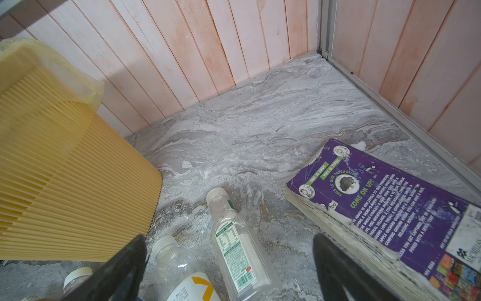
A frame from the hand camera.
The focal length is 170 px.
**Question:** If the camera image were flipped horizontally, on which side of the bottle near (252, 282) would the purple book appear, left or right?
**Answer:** left

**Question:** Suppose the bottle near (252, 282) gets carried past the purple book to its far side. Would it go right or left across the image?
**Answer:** right

